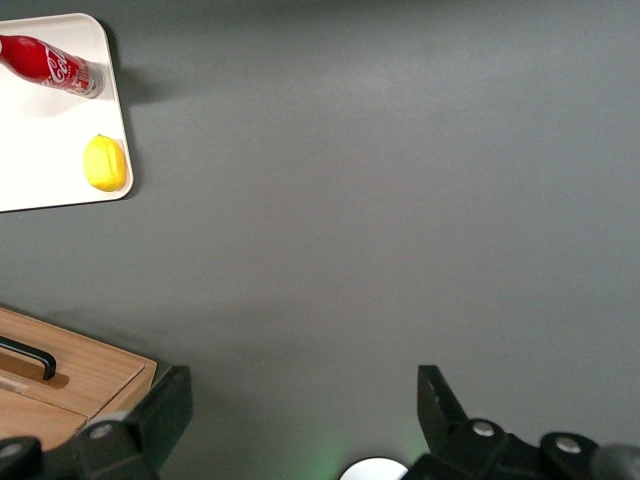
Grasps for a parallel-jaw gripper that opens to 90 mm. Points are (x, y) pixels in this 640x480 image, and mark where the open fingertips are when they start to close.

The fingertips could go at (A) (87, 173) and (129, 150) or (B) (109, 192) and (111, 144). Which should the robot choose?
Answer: A

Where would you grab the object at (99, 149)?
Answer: [[104, 133], [126, 190]]

